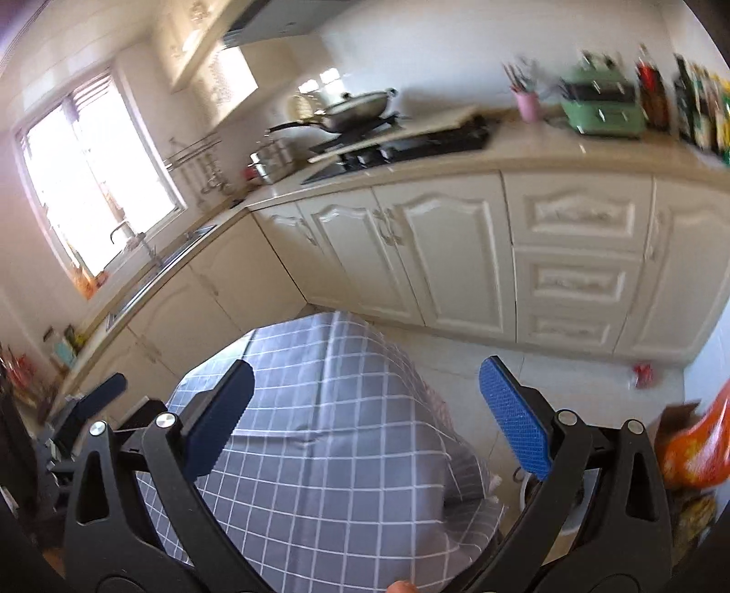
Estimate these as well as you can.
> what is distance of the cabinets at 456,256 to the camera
~85.8 cm.
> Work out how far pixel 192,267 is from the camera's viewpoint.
~115.2 cm.
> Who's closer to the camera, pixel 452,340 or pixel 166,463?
Pixel 166,463.
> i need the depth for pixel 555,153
~48.6 cm.
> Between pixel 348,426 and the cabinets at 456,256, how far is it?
~68.2 cm.
